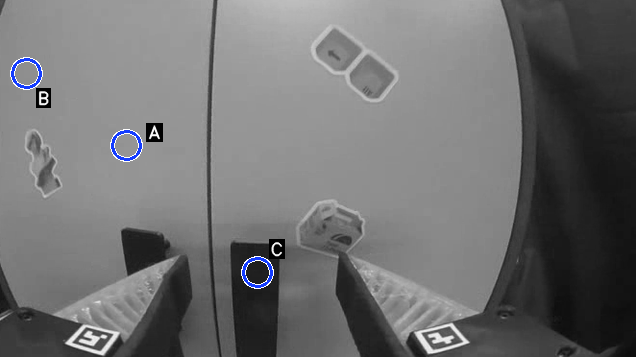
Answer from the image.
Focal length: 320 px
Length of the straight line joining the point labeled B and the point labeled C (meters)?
0.278
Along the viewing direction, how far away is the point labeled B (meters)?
0.168
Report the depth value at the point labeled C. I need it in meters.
0.179
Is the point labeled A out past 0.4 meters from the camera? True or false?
False.
